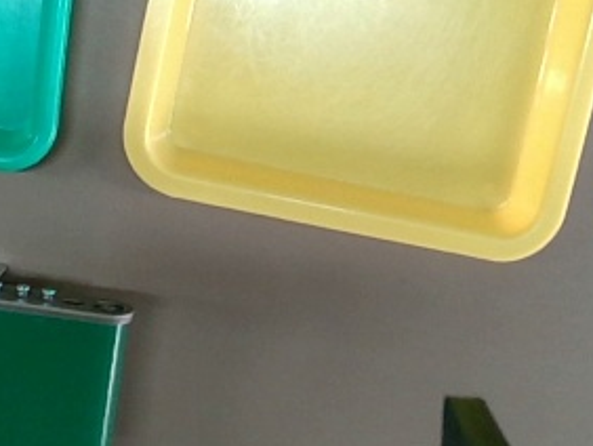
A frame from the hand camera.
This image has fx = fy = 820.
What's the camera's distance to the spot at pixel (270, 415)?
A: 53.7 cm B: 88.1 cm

A

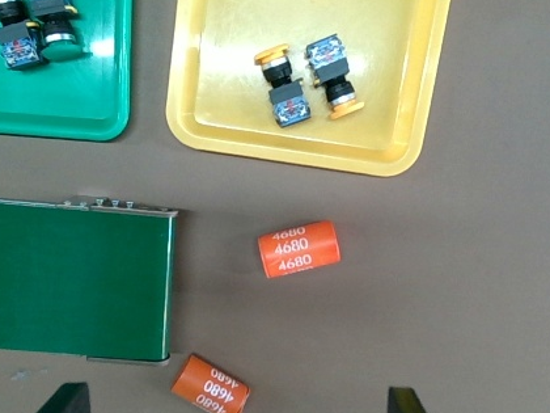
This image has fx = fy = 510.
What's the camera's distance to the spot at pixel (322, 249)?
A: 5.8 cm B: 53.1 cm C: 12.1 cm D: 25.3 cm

B

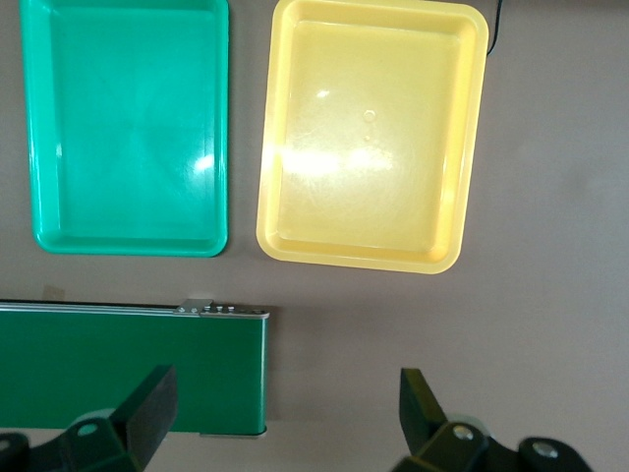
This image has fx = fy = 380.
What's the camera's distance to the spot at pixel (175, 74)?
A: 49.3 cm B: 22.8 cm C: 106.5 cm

A

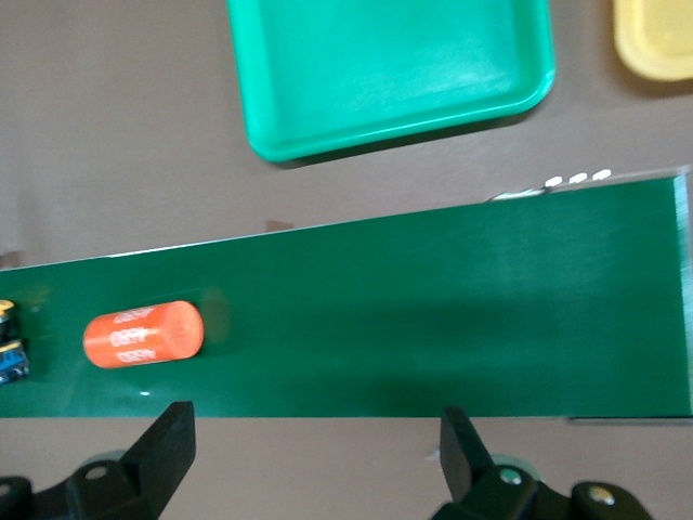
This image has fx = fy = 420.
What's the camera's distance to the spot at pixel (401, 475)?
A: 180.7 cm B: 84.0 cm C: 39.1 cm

C

